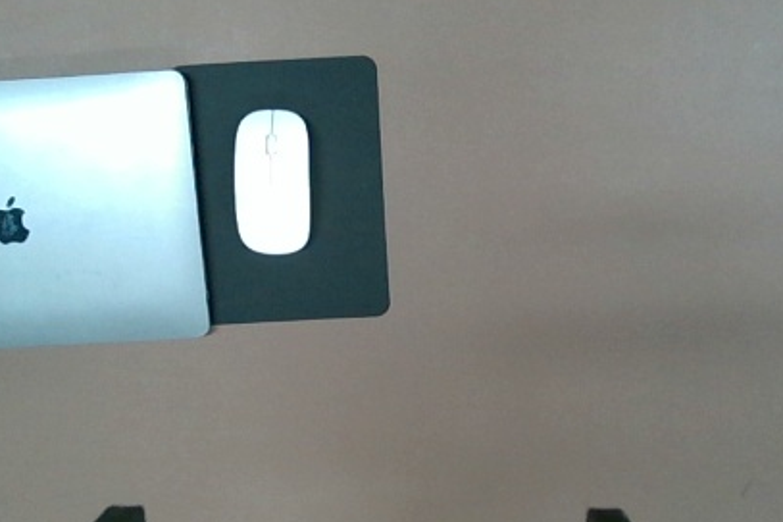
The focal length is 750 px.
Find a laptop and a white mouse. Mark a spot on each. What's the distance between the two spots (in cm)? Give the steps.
Laptop: at (14, 212), depth ≈ 58.6 cm
White mouse: at (272, 139), depth ≈ 57.8 cm
Offset in the image plane ≈ 21.4 cm
Depth offset = 58.6 - 57.8 = 0.8 cm
Distance = √(offset in the image plane² + depth offset²) = √(21.4² + 0.8²) = 21.4 cm
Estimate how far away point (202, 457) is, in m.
0.633
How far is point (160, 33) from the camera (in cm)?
57.6
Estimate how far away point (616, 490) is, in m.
0.645
